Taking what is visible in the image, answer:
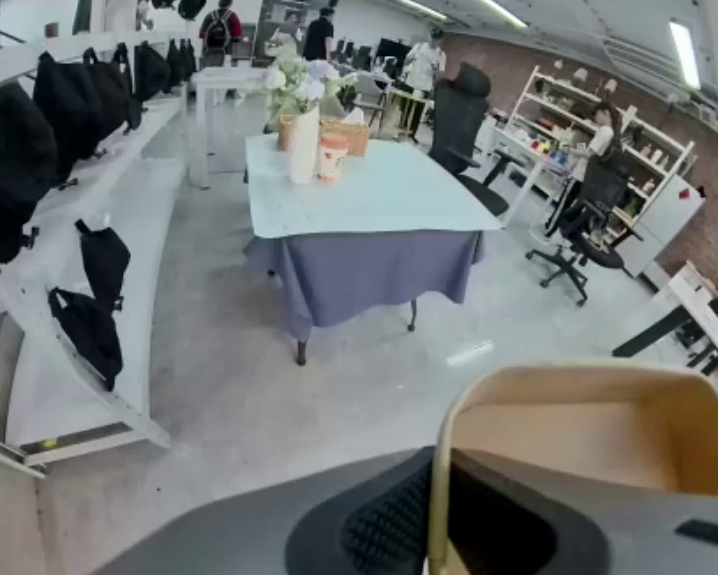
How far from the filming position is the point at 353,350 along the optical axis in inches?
46.11

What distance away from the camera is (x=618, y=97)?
2430 millimetres

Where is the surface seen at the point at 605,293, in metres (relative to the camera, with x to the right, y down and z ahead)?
(2.509, -0.004, 2.004)

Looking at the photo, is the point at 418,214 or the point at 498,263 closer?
the point at 418,214

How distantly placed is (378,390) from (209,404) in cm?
65.1

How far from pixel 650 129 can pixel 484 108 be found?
10.125 feet

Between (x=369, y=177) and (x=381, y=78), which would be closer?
(x=369, y=177)

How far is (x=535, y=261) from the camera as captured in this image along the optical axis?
6.847 ft

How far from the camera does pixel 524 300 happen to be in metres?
1.629

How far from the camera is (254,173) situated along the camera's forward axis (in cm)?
72.2

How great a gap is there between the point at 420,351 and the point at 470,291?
0.631m

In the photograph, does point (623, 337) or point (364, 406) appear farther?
point (623, 337)

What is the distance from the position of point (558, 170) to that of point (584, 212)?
728 millimetres

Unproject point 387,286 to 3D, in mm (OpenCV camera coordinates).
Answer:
(86, -3, 841)

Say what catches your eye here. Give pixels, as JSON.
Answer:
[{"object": "tan container", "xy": [588, 450]}]

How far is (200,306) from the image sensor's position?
1.227 m

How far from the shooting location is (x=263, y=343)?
1.138m

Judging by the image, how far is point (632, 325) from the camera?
5.598 ft
